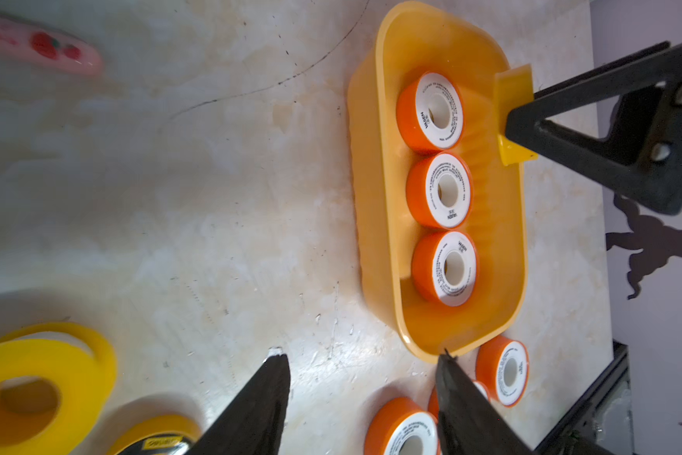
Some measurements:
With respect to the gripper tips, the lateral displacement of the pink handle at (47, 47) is 0.149 m left.
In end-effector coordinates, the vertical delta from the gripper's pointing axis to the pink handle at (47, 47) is 0.103 m up.
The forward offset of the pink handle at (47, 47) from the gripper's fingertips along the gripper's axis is 0.085 m.
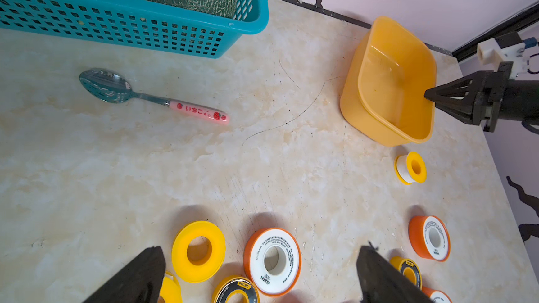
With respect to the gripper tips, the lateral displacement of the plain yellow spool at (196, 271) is 0.062 m left.
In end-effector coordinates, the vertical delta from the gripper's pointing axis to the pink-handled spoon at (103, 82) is 0.038 m up.
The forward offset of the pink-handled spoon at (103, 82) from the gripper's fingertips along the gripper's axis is 0.180 m.
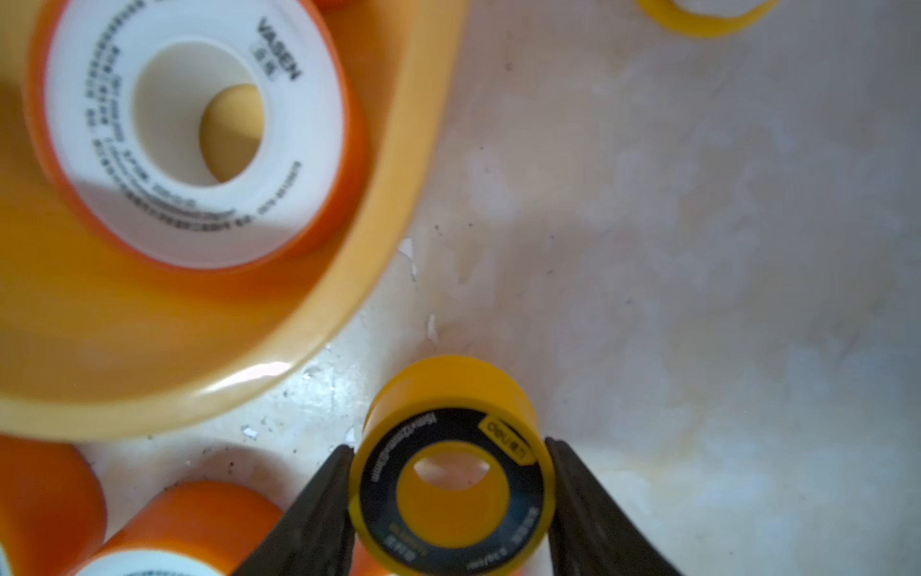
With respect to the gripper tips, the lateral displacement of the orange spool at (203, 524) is 0.081 m left.
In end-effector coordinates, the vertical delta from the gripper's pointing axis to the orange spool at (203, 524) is 0.025 m down.
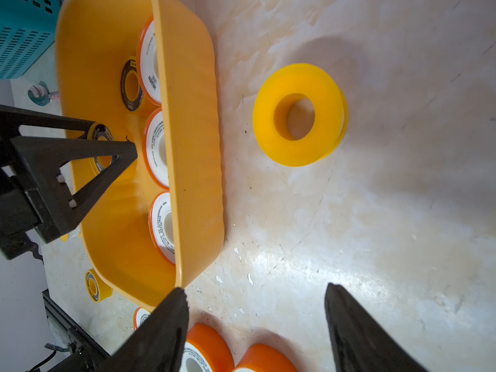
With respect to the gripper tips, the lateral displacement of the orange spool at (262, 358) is 0.003 m right.
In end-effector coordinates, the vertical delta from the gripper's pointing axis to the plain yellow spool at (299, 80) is 0.082 m up.
